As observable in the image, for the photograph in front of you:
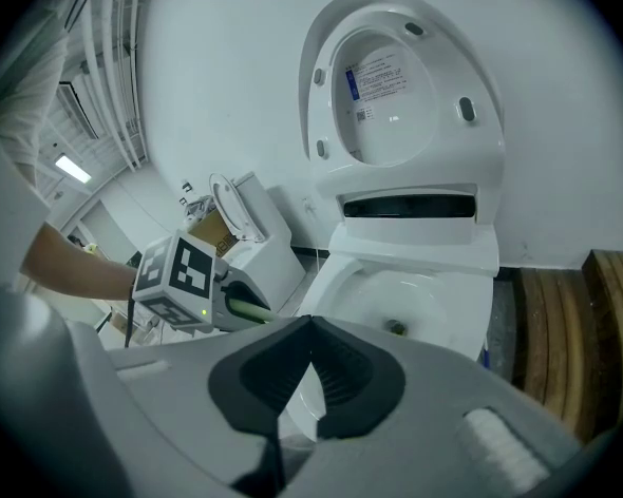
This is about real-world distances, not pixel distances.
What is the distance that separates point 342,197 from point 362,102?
240 millimetres

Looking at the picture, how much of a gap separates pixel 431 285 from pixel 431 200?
8.96 inches

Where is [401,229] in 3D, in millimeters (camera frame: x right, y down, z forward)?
(196, -41, 318)

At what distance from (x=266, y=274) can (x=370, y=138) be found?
0.76 m

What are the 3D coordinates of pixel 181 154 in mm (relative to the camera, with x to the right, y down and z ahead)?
(-1389, -991, 1253)

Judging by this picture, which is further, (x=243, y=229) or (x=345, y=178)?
(x=243, y=229)

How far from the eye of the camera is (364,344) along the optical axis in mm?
70

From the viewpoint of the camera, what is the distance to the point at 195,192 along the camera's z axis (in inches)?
67.62

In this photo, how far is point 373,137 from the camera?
0.31 meters

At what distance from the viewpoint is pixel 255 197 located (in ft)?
2.38

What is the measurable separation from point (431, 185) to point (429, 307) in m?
0.31

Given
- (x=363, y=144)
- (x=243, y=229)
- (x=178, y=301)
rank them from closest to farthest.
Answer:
(x=178, y=301) → (x=363, y=144) → (x=243, y=229)

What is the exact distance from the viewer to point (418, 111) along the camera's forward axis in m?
0.22

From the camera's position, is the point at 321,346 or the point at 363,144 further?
the point at 363,144

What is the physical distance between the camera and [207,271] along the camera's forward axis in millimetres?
156

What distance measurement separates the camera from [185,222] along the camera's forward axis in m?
0.97

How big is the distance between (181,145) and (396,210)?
6.234 feet

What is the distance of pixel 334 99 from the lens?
0.888ft

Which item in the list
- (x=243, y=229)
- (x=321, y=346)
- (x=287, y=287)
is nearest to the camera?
(x=321, y=346)

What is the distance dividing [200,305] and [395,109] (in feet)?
1.53

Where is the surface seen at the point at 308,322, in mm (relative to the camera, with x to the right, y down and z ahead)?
(-2, 47, 97)

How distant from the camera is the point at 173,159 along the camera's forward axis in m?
1.49

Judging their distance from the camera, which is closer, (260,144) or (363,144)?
(363,144)
